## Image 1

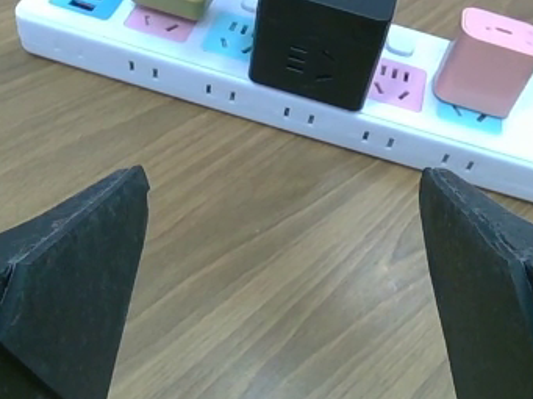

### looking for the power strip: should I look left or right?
left

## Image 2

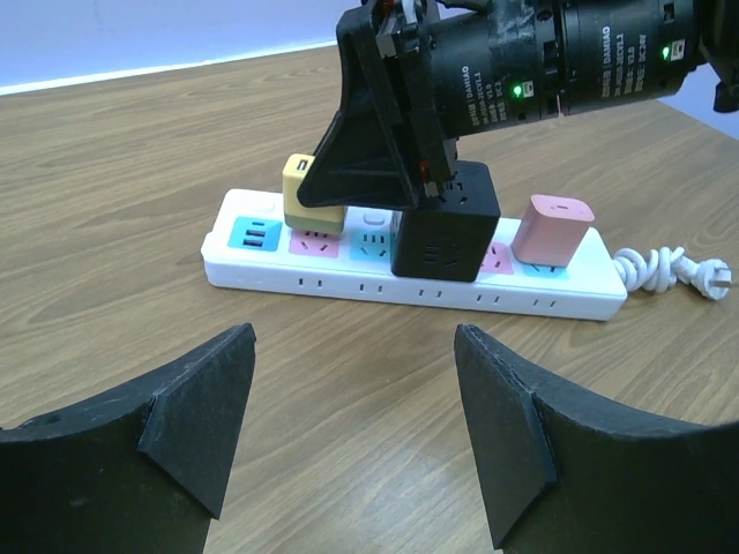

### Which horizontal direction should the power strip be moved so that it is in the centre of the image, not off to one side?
right

